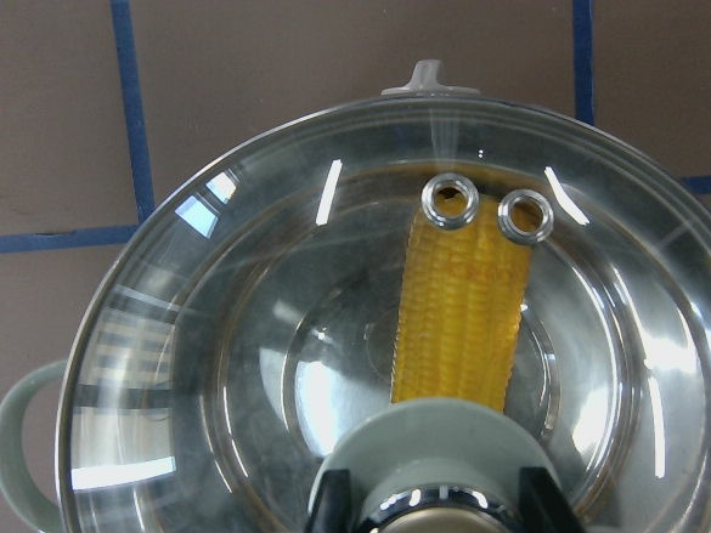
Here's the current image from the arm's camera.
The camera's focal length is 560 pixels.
Operator: Question for the scene: gripper goes 9.4 cm ahead in its facing direction — is the corn still beyond it?
Robot: No
Operator: Work out how much the end effector should move sideways and vertically to point at the corn.
Robot: Getting the TCP in line with the corn takes 1.6 cm to the right and 5.9 cm up.
